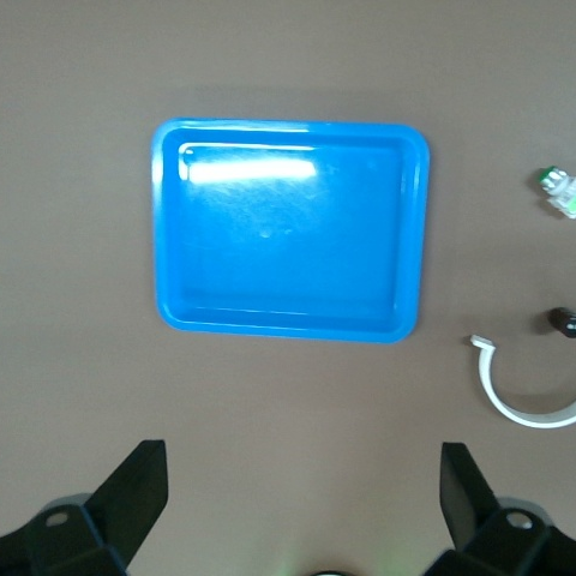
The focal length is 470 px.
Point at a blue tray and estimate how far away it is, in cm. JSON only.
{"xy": [289, 222], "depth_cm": 59.4}
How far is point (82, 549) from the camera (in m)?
0.091
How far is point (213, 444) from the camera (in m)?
0.663
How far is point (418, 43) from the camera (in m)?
0.542
